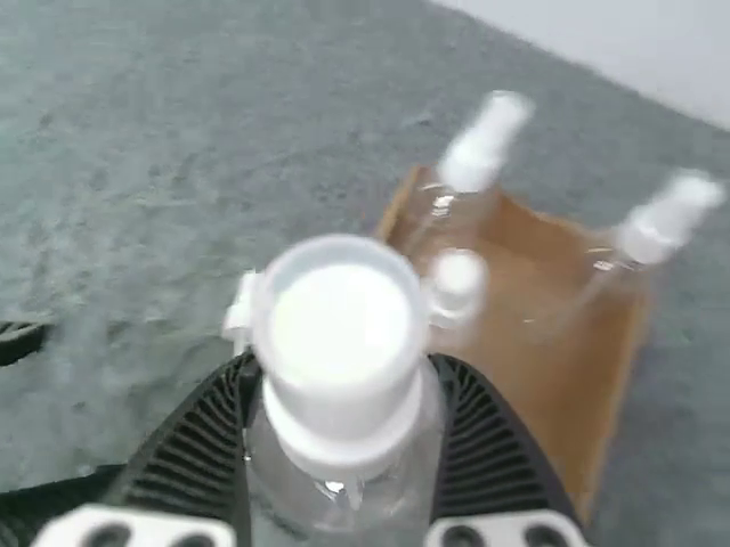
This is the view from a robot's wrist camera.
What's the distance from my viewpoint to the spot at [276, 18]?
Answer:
16.8in
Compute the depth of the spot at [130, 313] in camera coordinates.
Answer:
13.2in
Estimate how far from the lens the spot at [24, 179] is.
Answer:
14.3in
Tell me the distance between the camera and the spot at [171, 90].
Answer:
15.4in
